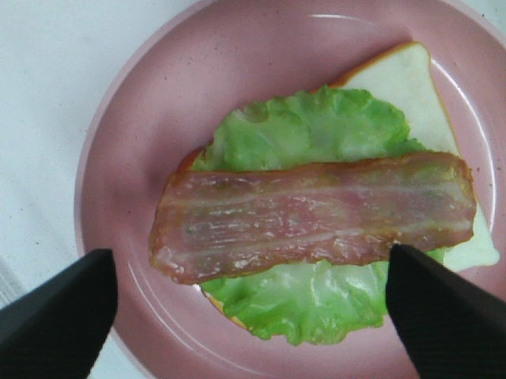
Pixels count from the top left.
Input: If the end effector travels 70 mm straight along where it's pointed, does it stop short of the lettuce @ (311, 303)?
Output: No.
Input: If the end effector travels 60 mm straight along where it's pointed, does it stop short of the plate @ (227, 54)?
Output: Yes.
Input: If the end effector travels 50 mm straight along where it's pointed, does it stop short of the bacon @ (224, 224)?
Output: No.
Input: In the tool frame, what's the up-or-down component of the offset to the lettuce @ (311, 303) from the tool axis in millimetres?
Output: 44 down
